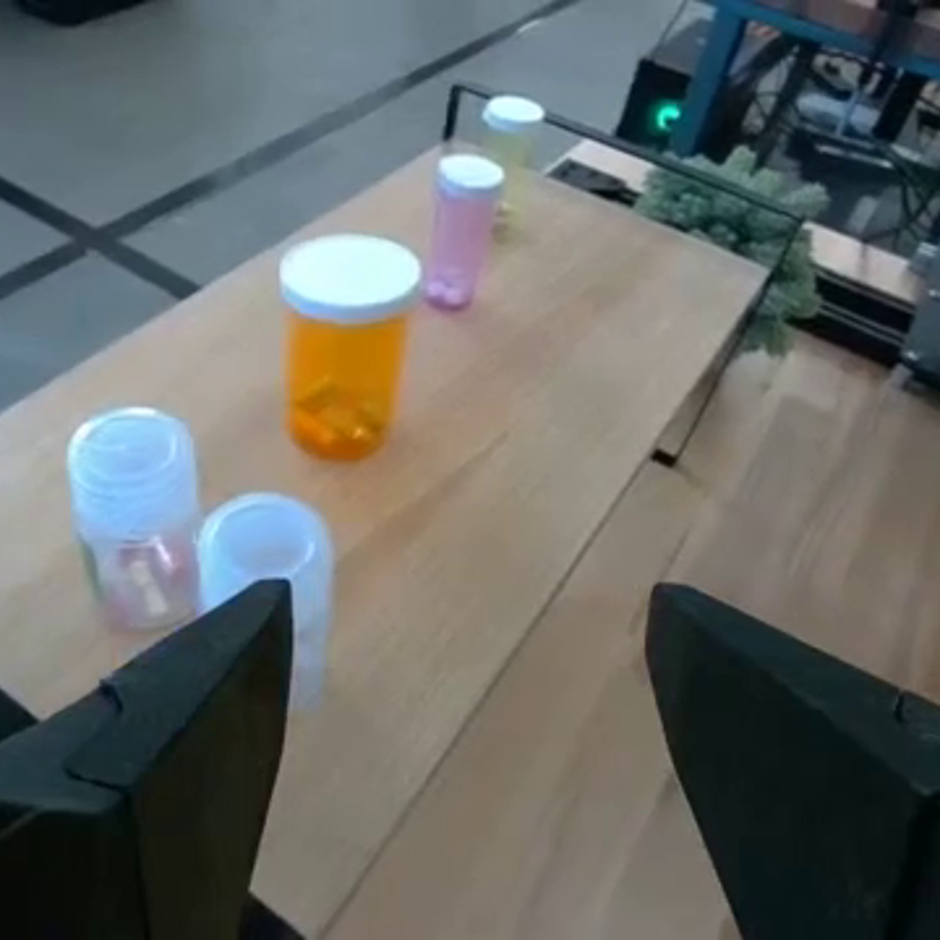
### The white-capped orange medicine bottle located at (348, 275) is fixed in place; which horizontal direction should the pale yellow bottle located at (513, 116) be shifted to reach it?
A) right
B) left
B

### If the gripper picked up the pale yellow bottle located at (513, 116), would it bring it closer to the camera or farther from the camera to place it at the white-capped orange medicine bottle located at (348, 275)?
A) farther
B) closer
B

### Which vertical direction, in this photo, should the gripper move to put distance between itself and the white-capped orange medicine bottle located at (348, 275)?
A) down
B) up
A

